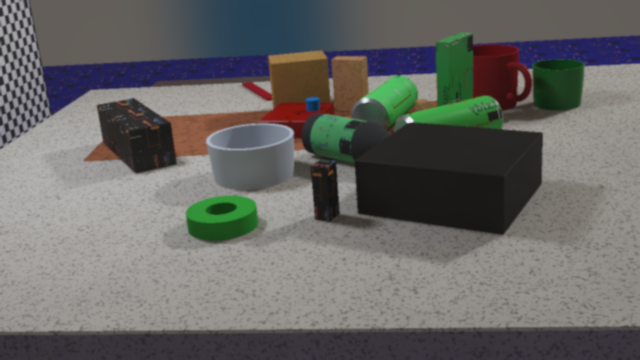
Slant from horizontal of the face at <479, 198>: 90 deg
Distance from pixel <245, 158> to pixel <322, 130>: 117 mm
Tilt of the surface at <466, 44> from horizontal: 90 deg
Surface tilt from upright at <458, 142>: 90 deg
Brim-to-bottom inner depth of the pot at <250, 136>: 45 mm
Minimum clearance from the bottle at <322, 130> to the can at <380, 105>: 47 mm
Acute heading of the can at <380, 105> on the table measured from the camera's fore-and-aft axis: 26 deg
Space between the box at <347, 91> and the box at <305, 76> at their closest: 5 mm
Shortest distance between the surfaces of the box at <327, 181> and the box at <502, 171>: 18 mm
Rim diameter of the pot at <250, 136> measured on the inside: 94 mm
